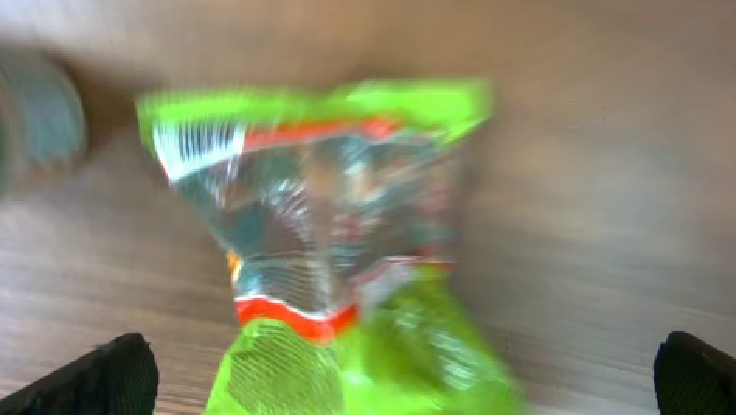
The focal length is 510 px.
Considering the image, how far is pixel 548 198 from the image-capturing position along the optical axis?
0.754 feet

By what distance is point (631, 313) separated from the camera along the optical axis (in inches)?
9.82

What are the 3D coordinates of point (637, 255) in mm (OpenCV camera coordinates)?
(133, 24, 240)

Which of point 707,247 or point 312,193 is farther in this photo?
point 707,247

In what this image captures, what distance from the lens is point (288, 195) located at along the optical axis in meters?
0.190

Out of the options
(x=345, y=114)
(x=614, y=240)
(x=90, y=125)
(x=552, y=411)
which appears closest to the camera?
(x=345, y=114)

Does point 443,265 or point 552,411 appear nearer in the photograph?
point 443,265

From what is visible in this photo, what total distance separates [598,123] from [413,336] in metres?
0.126

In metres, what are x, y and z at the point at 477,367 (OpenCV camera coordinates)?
(0.045, 0.065, 0.205)

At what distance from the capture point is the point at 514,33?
0.208m

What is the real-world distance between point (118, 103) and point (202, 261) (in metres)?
0.075

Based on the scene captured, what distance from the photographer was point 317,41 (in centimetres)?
20.6

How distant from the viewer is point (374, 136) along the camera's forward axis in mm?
191

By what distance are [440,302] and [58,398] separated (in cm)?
16.1

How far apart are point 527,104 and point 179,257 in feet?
0.551

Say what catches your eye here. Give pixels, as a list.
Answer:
- packet [337, 275]

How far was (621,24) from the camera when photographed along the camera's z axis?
0.208 metres

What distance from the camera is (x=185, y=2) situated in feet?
0.657
